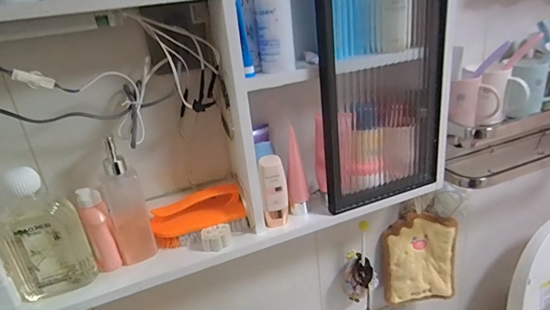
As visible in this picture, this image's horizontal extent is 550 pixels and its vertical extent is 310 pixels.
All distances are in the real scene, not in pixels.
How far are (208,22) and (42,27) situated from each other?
0.651ft

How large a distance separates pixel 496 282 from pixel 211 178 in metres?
0.931

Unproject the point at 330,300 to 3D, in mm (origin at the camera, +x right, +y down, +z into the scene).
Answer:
(120, 314, 803)

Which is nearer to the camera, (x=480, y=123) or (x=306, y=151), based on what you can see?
(x=306, y=151)

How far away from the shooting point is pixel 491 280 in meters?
1.063

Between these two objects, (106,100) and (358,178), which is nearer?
(106,100)

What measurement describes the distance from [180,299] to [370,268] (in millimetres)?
370

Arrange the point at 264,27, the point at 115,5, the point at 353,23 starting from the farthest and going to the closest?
1. the point at 353,23
2. the point at 264,27
3. the point at 115,5

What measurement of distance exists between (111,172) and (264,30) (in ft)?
0.882

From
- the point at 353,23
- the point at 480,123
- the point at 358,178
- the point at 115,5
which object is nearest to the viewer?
the point at 115,5

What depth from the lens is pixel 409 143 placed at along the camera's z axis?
60.7 cm

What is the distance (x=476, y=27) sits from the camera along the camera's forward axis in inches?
28.97

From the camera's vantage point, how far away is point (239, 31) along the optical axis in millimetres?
457

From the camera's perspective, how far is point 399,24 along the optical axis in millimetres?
530

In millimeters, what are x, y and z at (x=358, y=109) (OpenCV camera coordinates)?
(126, -68, 560)

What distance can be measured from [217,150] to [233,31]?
7.56 inches

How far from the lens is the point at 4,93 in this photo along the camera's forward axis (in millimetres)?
451

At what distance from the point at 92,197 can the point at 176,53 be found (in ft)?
0.707

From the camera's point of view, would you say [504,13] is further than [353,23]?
Yes

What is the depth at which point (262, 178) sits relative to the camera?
1.738ft

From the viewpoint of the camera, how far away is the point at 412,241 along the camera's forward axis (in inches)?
30.14

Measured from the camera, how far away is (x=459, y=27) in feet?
2.430

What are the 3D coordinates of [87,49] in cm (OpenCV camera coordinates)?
(-24.4, -13.6, 48.4)
